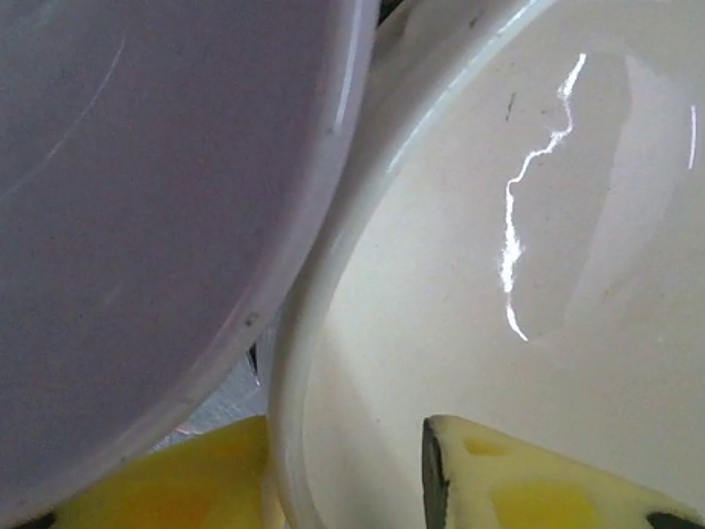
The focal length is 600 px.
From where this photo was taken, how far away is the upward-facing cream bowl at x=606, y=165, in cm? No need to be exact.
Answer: 11 cm
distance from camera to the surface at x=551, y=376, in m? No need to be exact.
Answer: 0.12 m
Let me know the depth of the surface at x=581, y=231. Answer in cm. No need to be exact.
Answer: 12 cm
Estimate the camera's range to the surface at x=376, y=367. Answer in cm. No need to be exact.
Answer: 11 cm
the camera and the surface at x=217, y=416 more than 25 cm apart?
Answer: nope
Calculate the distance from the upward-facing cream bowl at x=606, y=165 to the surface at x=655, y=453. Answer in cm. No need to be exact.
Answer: 5 cm
